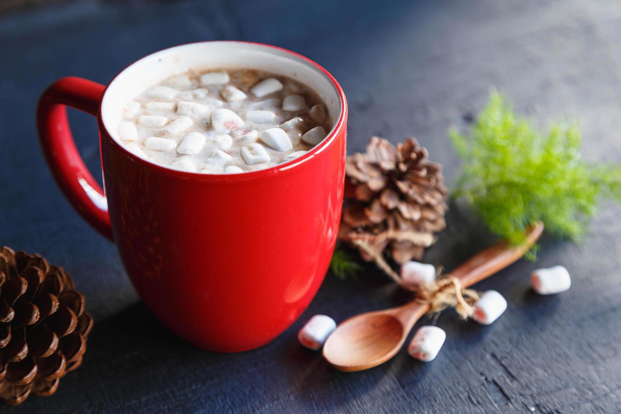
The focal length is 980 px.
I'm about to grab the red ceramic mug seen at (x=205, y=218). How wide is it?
About 99mm.
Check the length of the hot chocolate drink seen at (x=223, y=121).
About 74mm.
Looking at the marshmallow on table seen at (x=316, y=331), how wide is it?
About 10mm.
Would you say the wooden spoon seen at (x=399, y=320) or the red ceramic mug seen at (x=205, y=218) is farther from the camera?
The wooden spoon.
